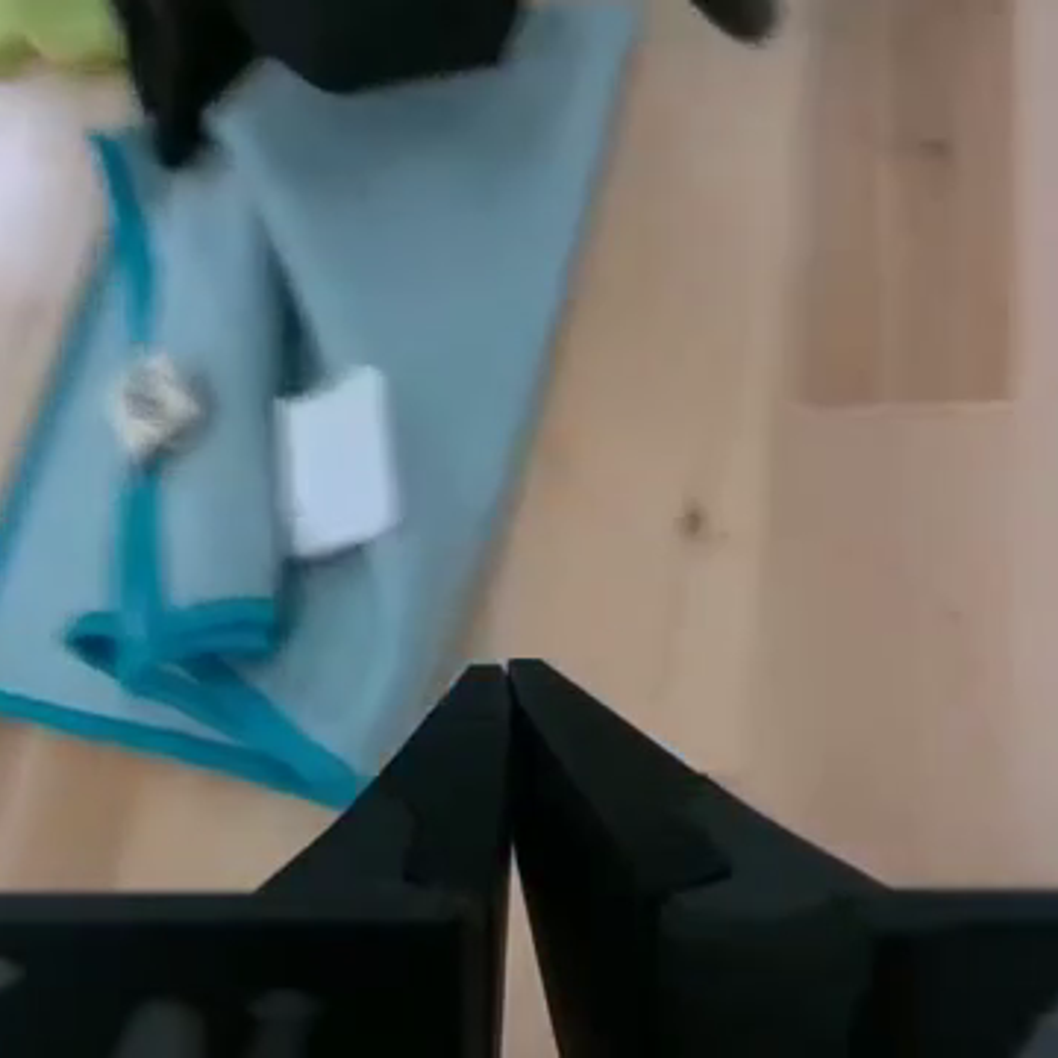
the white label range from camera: 0.22 metres
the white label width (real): 0.03 metres
